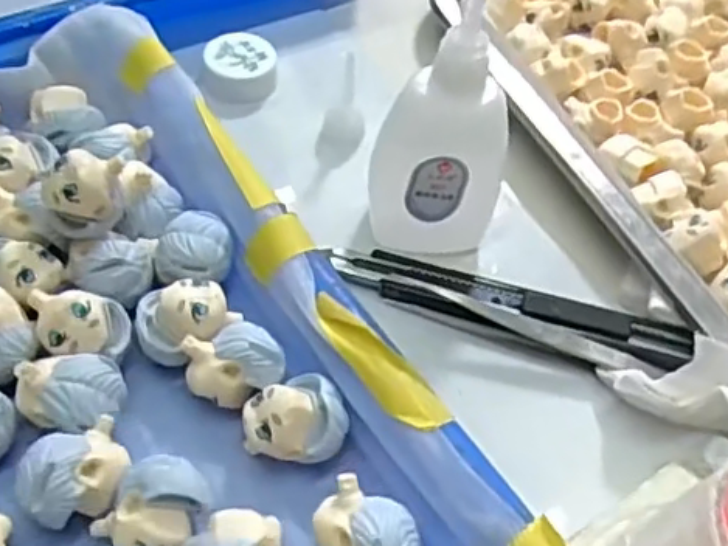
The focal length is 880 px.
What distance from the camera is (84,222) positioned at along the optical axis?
0.868 ft

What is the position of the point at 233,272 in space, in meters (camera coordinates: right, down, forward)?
(-0.042, 0.000, 0.284)

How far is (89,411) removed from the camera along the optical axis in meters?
0.235

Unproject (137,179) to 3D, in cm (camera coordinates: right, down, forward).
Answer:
(-7.2, -3.0, 27.8)

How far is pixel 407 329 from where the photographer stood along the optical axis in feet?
0.949

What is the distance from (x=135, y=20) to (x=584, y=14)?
196 millimetres

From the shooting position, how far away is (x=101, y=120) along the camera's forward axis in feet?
1.014

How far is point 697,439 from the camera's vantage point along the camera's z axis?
0.270 meters

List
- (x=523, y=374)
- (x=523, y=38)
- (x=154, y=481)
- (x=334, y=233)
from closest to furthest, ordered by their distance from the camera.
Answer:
(x=154, y=481) → (x=523, y=374) → (x=334, y=233) → (x=523, y=38)

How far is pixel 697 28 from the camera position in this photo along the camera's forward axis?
374mm

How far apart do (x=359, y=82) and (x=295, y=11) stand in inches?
2.12

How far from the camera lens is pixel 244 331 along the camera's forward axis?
0.829ft

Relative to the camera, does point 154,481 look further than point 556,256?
No

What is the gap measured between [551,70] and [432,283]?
11.3cm

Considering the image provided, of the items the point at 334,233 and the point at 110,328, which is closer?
the point at 110,328

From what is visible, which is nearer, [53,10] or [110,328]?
[110,328]

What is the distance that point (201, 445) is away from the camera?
251 millimetres

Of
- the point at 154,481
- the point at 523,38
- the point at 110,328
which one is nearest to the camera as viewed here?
the point at 154,481

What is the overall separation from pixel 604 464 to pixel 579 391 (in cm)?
2.5

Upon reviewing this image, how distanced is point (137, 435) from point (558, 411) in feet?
0.424

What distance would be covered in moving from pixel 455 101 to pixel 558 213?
0.082 metres

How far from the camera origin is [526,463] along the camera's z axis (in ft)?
0.884

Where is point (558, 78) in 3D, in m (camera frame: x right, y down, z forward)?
(0.078, -0.078, 0.353)
